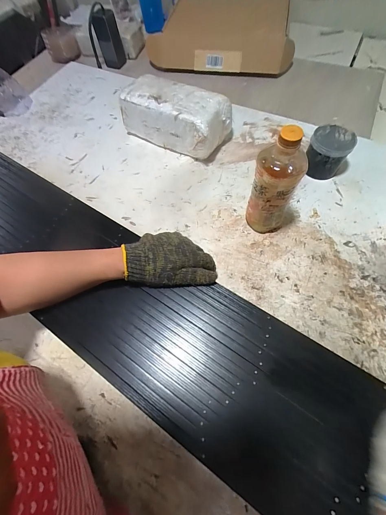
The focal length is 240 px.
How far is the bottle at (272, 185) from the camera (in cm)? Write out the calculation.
Edges: (300, 126), (251, 228)
Real size ~ 18.5 cm
Apparent size = sqrt((300 - 251)**2 + (228 - 126)**2) = 113 px
Distance = focal length * real size / apparent size = 240 * 18.5 / 113 = 39.3 cm
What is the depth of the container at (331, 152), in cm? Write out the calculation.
Edges: (328, 124), (328, 179)
Real size ~ 11.7 cm
Apparent size = 179 - 124 = 55 px
Distance = focal length * real size / apparent size = 240 * 11.7 / 55 = 51.1 cm
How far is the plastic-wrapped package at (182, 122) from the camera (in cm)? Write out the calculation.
Edges: (119, 96), (230, 133)
Real size ~ 27.5 cm
Apparent size = sqrt((230 - 119)**2 + (133 - 96)**2) = 117 px
Distance = focal length * real size / apparent size = 240 * 27.5 / 117 = 56.4 cm
